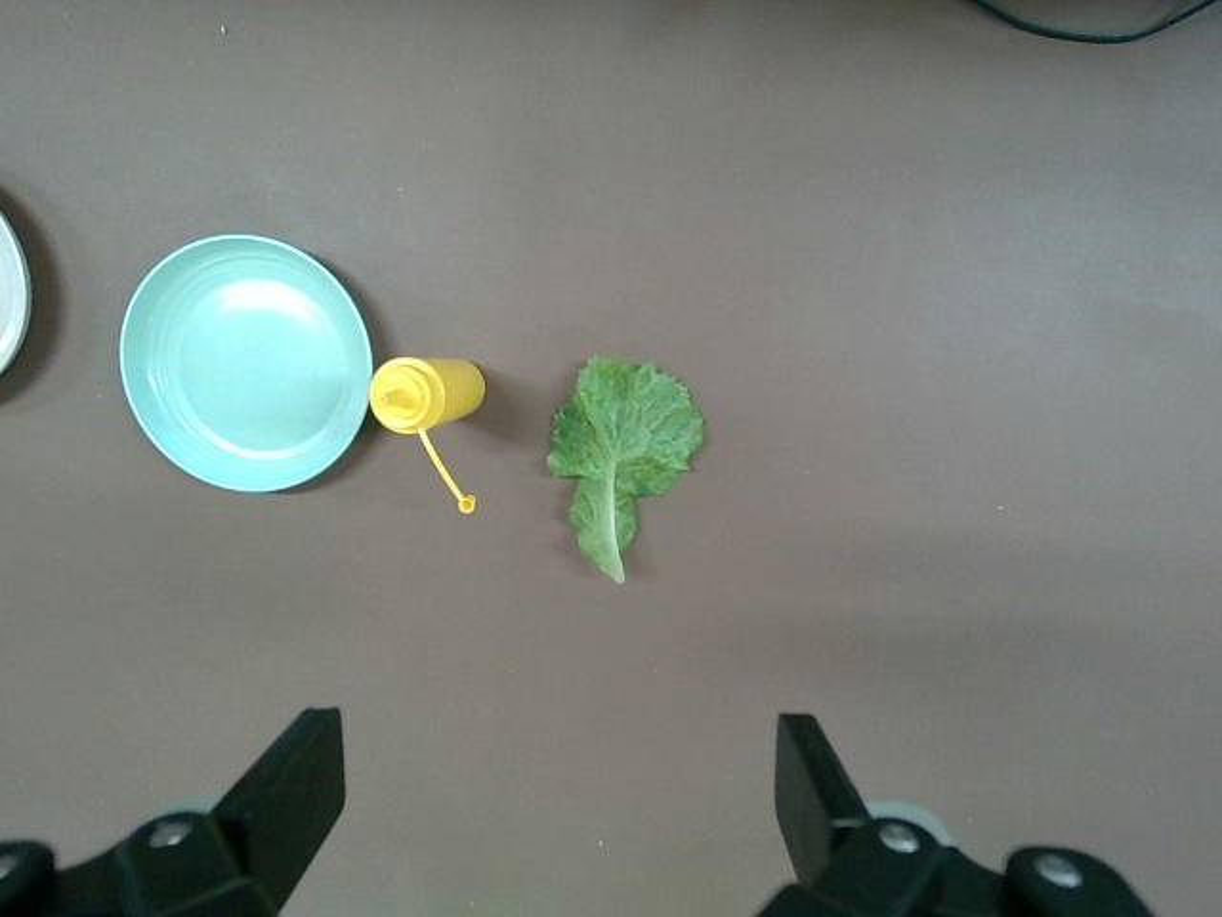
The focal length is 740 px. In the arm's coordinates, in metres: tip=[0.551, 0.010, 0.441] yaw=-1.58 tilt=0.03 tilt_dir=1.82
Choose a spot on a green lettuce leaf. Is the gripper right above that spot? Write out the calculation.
Green lettuce leaf: at (625, 438)
Going straight down, the gripper lands at: (611, 472)
Offset right in the picture: about 0.011 m
Offset up in the picture: about 0.026 m
Picture right, in the arm's axes = (cos(yaw), sin(yaw)) = (cos(-1.58), sin(-1.58)) = (-0.009, -1.000)
Picture up, in the arm's axes = (-sin(yaw), cos(yaw)) = (1.000, -0.009)
Move = offset right * picture right + offset up * picture up = 0.011 * (-0.009, -1.000) + 0.026 * (1.000, -0.009) = (0.026, -0.011) m
Target = tip + move = (0.551, 0.010) + (0.026, -0.011) = (0.577, -0.001) m
Distance to move = sqrt(0.026^2 + (-0.011)^2) = 0.028 m
Lined up (within 0.02 m)? 0.028 >= 0.02, so no
